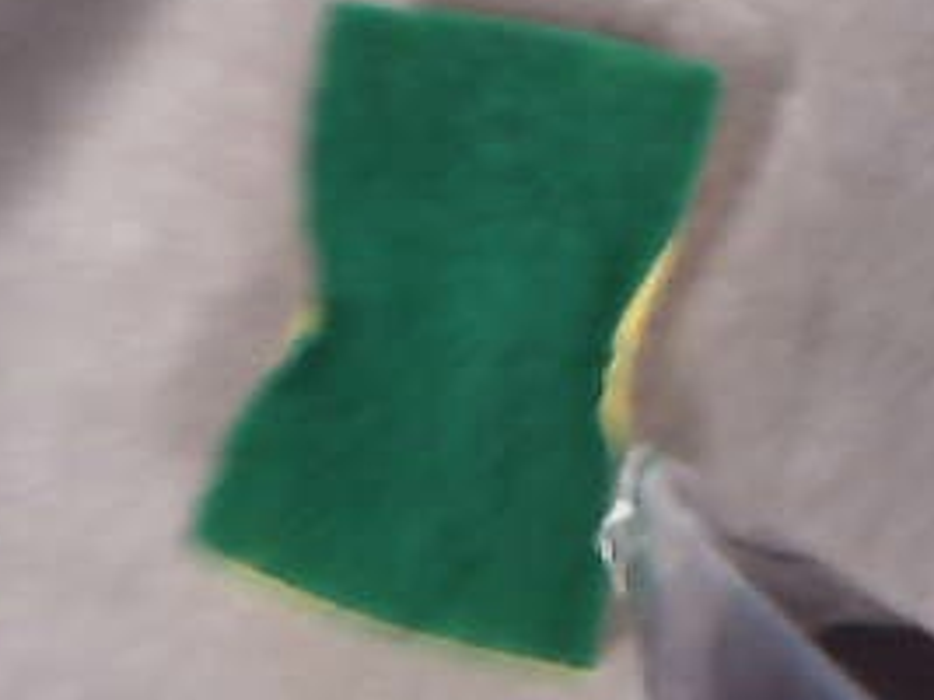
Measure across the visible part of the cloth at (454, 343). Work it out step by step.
Physical span ≈ 9.7 cm
Edges: (387, 624), (531, 22)
Span in pixels = √((531 - 387)² + (624 - 22)²) = 619 px
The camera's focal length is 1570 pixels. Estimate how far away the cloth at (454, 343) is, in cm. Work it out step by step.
Depth = focal length · physical span / span in pixels = 1570 · 9.7 / 619 = 24.6 cm
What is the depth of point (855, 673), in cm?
9.5
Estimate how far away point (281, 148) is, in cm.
30.0
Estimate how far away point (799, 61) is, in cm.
28.3
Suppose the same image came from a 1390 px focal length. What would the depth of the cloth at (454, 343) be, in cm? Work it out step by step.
Depth = focal length · physical span / span in pixels = 1390 · 9.7 / 619 = 21.8 cm
